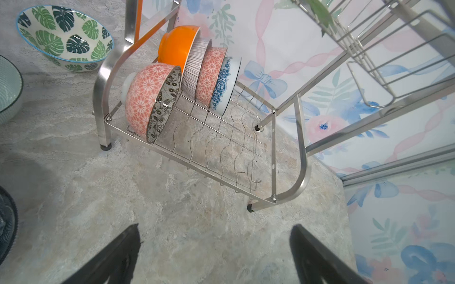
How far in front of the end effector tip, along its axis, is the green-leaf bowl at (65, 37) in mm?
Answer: 297 mm
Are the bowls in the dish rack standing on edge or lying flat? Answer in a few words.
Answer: Standing on edge.
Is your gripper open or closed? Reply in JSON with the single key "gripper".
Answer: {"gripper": "open"}
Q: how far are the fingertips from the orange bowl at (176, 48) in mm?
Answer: 269 mm
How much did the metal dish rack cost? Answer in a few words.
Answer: I can't tell from the photo.
